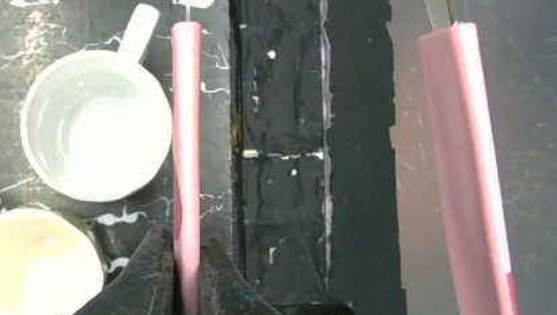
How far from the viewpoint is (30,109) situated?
321mm

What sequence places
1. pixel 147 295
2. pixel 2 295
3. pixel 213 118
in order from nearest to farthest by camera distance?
pixel 147 295 < pixel 2 295 < pixel 213 118

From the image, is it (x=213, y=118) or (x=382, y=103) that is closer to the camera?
(x=213, y=118)

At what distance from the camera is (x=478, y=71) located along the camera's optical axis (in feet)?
0.41

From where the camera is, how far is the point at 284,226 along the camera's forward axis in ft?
1.45

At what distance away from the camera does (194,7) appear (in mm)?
437

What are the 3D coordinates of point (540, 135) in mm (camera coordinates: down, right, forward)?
(-17, 203, 495)

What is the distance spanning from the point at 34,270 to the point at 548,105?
409 millimetres

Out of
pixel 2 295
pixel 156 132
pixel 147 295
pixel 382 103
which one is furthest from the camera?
pixel 382 103

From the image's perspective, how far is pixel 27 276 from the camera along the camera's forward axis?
29.2 centimetres

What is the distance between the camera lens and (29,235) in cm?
29.3

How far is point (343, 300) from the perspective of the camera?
0.45 m

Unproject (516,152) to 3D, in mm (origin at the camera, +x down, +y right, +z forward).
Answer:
(-3, 184, 489)

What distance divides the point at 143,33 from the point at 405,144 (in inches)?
8.77

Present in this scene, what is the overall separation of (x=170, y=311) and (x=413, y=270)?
0.39m

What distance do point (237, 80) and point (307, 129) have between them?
0.214ft

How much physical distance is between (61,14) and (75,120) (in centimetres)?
12.1

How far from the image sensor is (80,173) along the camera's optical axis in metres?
0.33

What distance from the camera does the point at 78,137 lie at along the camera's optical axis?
333mm

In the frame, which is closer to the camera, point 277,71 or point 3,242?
point 3,242

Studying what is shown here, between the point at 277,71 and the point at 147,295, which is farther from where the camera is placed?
the point at 277,71

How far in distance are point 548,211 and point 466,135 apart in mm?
406

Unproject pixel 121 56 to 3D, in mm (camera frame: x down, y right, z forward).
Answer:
(-59, -91, 334)
